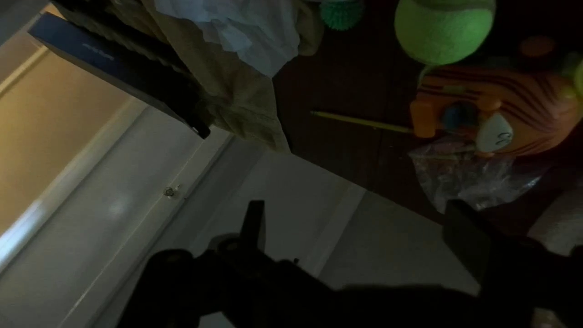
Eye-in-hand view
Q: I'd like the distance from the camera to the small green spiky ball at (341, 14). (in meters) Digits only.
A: 0.3
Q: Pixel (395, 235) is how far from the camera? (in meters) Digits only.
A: 1.7
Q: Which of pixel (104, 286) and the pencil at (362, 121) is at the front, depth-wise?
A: pencil at (362, 121)
